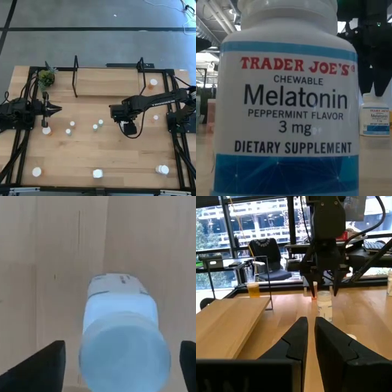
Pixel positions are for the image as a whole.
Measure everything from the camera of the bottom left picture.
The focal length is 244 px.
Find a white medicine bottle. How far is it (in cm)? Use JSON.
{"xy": [124, 355], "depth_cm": 10.1}
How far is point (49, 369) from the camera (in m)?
0.08
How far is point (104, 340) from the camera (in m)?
0.10
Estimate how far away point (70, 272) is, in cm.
17.4
